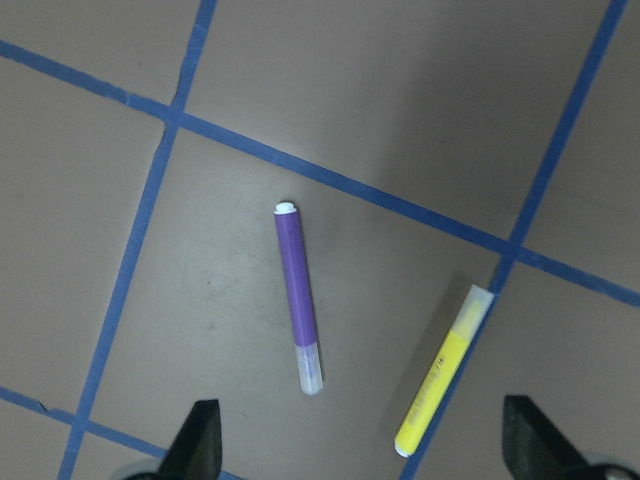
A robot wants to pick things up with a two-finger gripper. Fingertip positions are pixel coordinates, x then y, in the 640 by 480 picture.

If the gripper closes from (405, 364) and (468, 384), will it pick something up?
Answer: Yes

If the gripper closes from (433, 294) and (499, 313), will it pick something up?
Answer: No

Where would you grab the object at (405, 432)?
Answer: [[415, 359], [463, 380]]

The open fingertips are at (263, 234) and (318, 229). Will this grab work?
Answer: No

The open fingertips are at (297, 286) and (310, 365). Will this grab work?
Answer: No

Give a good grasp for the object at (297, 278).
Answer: [[273, 302], [327, 296]]

